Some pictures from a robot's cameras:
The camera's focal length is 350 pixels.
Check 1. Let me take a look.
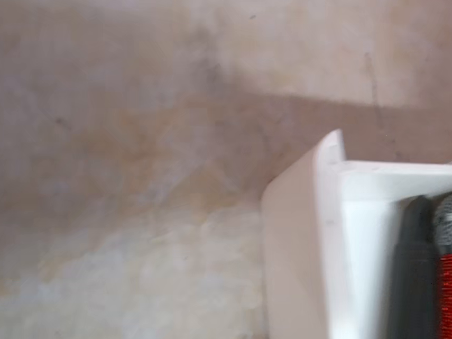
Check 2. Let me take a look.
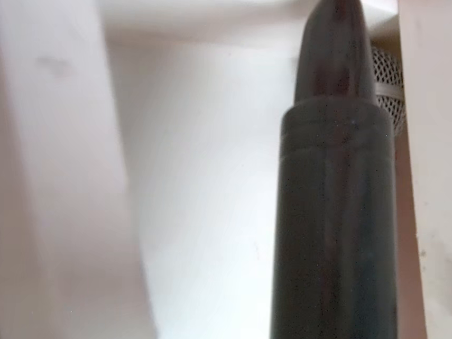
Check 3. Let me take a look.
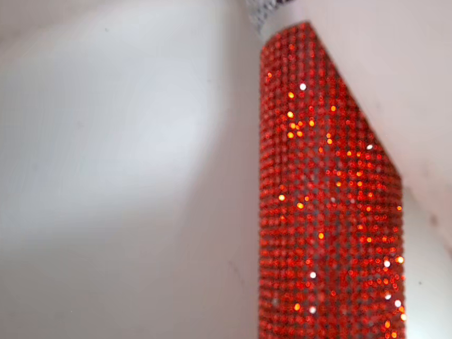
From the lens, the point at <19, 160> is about 123 mm away.
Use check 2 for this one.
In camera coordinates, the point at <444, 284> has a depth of 132 mm.
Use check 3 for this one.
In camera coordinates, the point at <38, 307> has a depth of 118 mm.
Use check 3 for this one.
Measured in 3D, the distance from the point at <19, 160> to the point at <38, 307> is 39 mm.
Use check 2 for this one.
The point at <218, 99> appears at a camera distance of 155 mm.
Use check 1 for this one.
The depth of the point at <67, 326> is 189 mm.
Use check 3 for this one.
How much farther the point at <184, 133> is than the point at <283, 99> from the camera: 44 mm.
